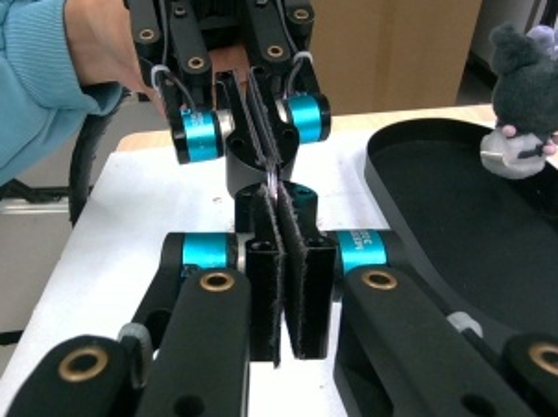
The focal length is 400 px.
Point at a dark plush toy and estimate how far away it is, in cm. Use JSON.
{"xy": [545, 69], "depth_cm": 30.0}
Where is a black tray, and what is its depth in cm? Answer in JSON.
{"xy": [520, 264], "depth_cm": 31.5}
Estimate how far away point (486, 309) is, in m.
0.285
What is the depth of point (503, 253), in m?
0.326
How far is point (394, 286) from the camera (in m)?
0.064
